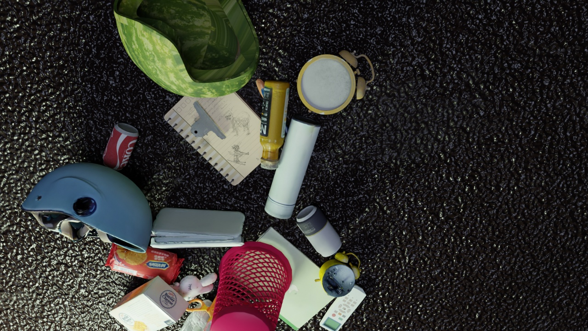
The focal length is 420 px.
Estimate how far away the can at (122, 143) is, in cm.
93.6
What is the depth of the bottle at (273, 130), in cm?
90.0
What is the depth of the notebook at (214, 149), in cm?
93.9
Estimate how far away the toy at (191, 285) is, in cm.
102.6
